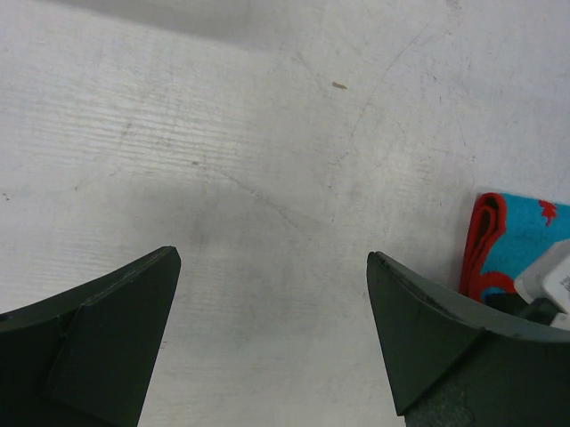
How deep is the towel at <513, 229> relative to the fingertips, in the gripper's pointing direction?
Close to 110 millimeters.

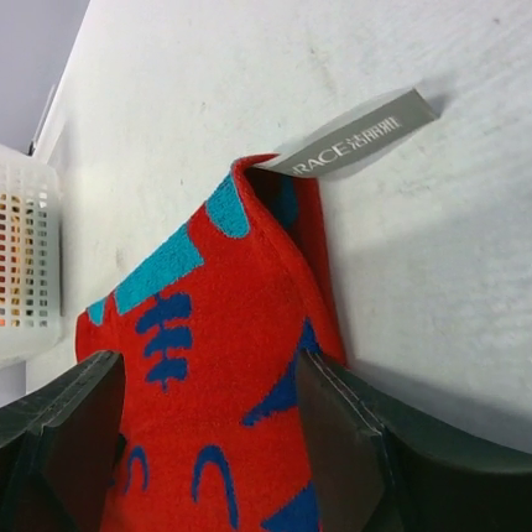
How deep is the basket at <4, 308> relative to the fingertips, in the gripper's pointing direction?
Close to 209 millimeters.

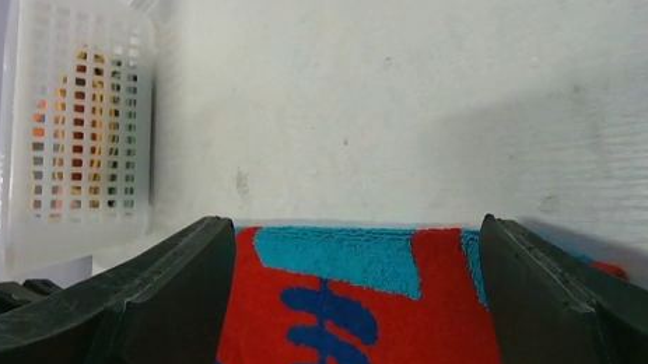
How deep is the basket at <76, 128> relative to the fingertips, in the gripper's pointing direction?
Close to 204 millimeters.

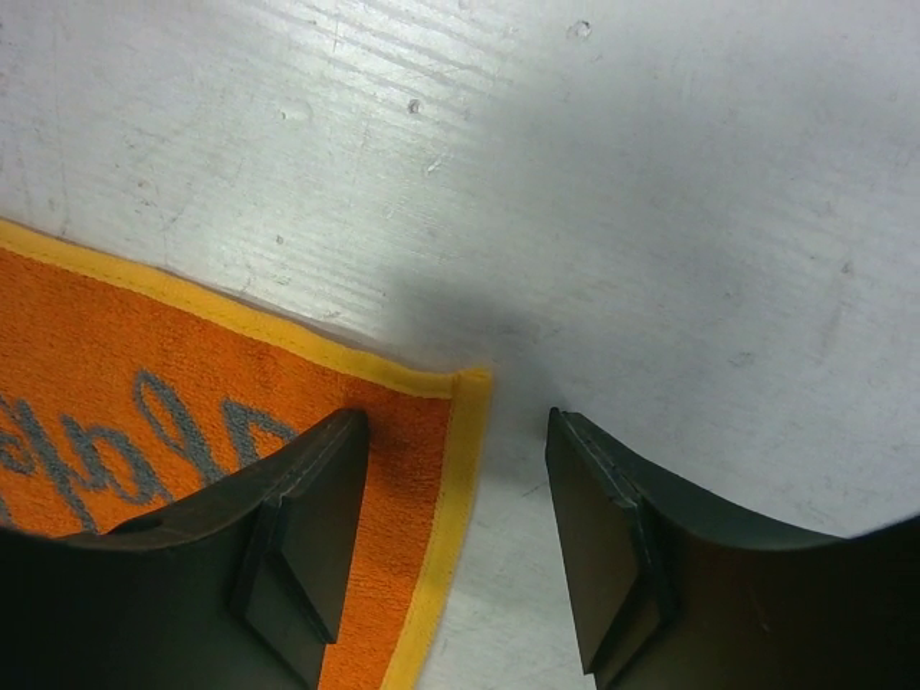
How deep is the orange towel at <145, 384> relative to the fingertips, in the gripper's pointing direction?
Close to 11 millimeters.

